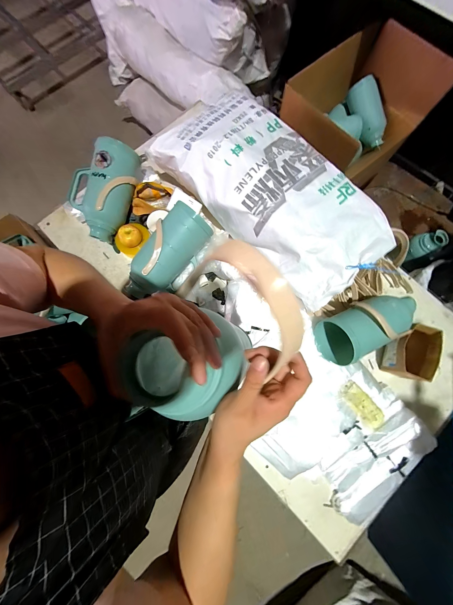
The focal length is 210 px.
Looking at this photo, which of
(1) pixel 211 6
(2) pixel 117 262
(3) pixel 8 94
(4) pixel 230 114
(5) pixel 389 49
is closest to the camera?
(4) pixel 230 114

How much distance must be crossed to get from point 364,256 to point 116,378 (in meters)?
0.692

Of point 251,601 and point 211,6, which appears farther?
point 251,601

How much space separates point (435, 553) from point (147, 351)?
1.285 m

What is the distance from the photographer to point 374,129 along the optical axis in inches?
49.84

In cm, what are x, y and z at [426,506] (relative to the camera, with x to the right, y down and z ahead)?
(77.2, 78.7, 80.3)

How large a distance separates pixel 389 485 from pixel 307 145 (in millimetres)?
1182

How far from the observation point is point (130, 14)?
130.3 cm

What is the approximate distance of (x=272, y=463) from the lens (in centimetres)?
72.7

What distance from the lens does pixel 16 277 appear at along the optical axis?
250 mm

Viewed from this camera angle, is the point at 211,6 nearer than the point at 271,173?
No

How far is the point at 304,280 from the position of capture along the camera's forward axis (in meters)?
0.659

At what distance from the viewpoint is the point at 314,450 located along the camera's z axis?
2.276 ft

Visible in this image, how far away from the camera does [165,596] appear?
206 mm

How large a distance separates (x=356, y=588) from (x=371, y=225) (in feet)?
5.862

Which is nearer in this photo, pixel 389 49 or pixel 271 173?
pixel 271 173

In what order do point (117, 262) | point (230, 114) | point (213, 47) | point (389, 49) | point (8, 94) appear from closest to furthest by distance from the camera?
1. point (230, 114)
2. point (117, 262)
3. point (213, 47)
4. point (389, 49)
5. point (8, 94)

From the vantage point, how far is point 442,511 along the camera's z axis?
76.0 cm

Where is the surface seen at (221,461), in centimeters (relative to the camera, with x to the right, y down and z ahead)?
(-0.6, 17.9, 23.4)

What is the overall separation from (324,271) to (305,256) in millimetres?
76

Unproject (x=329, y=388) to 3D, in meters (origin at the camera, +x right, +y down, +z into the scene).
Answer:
(0.347, 0.290, 0.699)

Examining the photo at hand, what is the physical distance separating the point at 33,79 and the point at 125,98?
817 mm

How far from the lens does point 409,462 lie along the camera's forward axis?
71.2 centimetres
